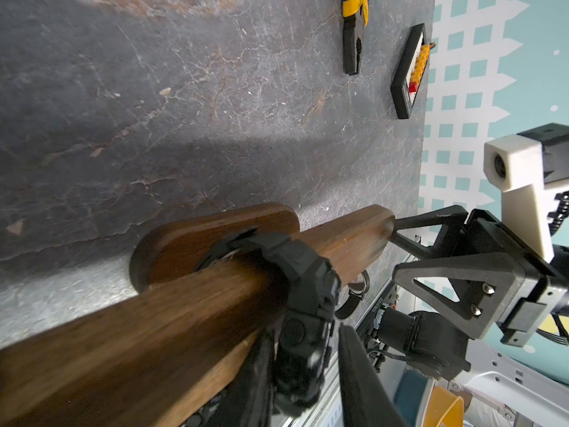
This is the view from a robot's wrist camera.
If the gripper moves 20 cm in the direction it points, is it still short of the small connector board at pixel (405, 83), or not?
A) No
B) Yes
B
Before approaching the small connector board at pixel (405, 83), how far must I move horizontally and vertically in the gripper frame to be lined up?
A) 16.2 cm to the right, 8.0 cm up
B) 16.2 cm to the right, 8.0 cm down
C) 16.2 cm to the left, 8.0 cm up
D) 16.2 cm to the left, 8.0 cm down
A
